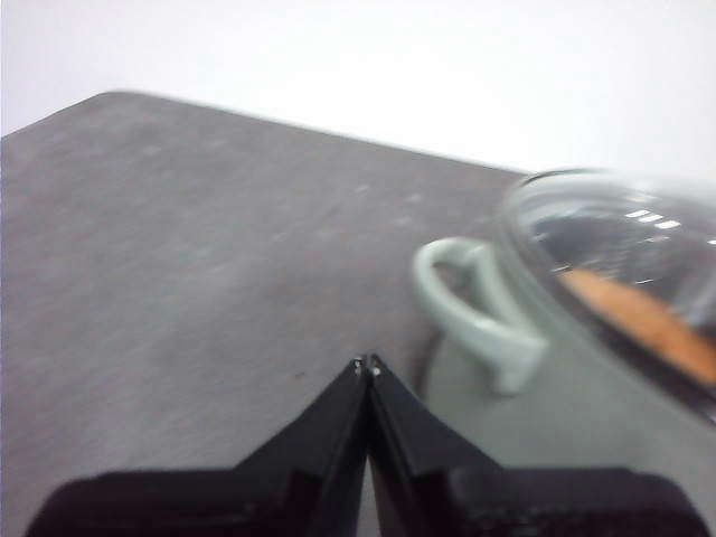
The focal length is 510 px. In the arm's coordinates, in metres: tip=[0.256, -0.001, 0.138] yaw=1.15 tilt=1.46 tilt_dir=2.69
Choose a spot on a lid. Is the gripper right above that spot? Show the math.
Lid: at (620, 245)
Where the gripper would land: below the picture
Gap right in the picture ~ 0.158 m
Gap up in the picture ~ 0.173 m
Picture right, in the arm's axes = (cos(yaw), sin(yaw)) = (cos(1.15), sin(1.15)) = (0.408, 0.913)
Picture up, in the arm's axes = (-sin(yaw), cos(yaw)) = (-0.913, 0.408)
Move = gap right * picture right + gap up * picture up = 0.158 * (0.408, 0.913) + 0.173 * (-0.913, 0.408) = (-0.093, 0.215) m
Goal = tip + move = (0.256, -0.001) + (-0.093, 0.215) = (0.163, 0.214) m
Length of the move = sqrt((-0.093)**2 + 0.215**2) = 0.234 m
Lined up (within 0.02 m)? 0.234 >= 0.02, so no
